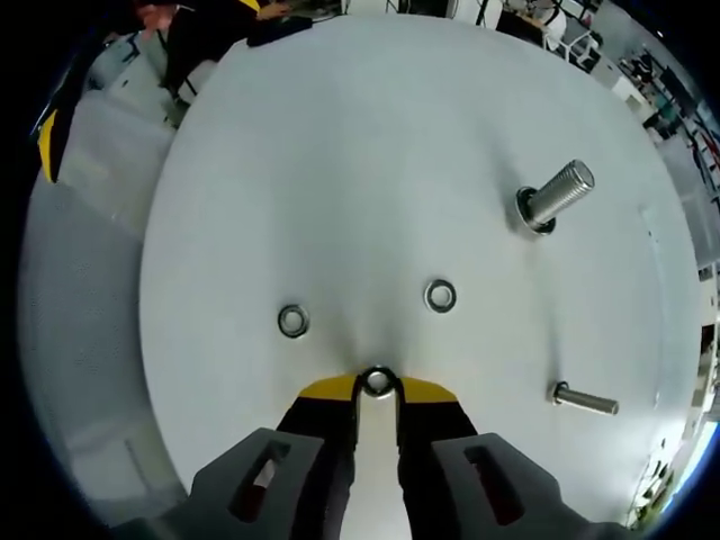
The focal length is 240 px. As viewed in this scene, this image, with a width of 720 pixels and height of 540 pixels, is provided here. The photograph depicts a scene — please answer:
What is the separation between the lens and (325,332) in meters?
0.124

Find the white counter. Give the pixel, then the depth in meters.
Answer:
(339, 169), 0.144 meters

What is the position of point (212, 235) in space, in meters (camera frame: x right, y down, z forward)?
(-0.107, -0.027, 0.137)

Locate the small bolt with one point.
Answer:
[585, 398]

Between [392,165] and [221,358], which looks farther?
[392,165]

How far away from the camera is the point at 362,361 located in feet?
0.395

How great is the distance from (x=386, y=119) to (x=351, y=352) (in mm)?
164

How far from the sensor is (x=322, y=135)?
152 mm

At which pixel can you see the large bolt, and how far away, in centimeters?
(552, 195), 9.7 centimeters

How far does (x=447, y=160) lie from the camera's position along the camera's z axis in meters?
0.146

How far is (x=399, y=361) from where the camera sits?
4.73 inches

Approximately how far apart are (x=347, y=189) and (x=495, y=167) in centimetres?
11.0

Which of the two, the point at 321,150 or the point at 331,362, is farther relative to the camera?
the point at 321,150

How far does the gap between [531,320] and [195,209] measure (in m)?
0.247

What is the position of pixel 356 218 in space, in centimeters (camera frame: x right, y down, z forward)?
(-0.7, -3.3, 13.7)

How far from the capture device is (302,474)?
0.043 meters

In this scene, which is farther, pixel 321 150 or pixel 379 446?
pixel 321 150

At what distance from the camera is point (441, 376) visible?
118 millimetres

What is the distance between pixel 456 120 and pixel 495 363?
0.180 m

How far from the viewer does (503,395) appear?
0.114 m
